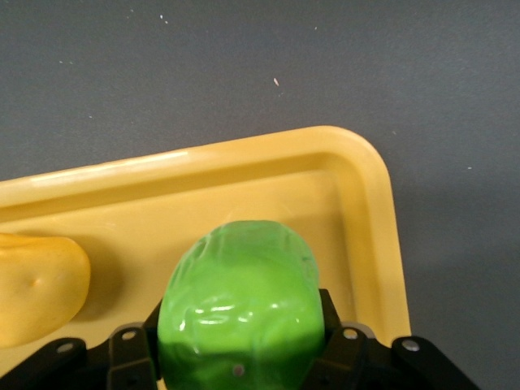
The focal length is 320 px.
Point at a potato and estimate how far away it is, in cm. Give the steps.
Position in the image: (44, 270)
Endpoints: (45, 237), (45, 335)
Apparent size = 335 - 237 = 98 px
True size ≈ 5.2 cm
Distance = focal length * true size / apparent size = 320 * 5.2 / 98 = 17.0 cm
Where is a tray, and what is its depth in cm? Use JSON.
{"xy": [136, 213], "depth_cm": 20.1}
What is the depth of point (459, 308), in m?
0.210
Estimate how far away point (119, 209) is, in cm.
20.1
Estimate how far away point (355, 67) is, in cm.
19.9
